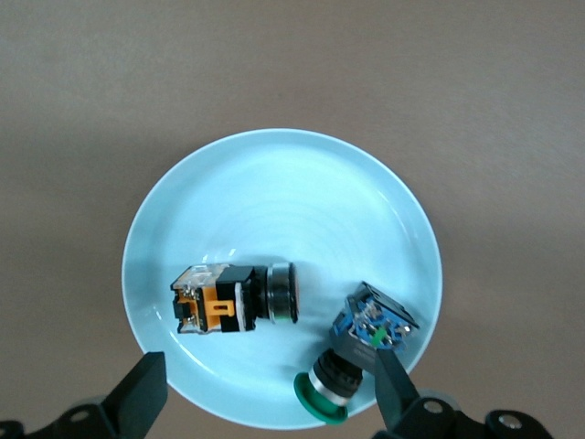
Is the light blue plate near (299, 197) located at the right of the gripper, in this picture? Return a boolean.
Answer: True
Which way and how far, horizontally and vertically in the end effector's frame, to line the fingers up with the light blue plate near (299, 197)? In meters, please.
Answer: right 0.013, then up 0.074
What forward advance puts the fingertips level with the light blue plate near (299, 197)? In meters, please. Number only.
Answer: 0.055
